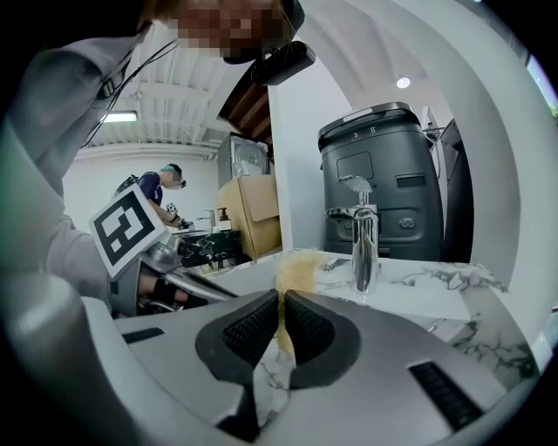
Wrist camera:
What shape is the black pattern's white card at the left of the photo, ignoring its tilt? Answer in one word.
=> Square
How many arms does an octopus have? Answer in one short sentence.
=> An octopus has eight arms.
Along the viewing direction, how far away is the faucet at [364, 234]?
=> 18.8 cm
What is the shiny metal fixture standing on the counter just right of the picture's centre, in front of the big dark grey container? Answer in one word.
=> Faucet
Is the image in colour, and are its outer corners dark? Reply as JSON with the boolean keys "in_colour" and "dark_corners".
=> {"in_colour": true, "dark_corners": true}
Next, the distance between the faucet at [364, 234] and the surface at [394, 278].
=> 11.7 cm
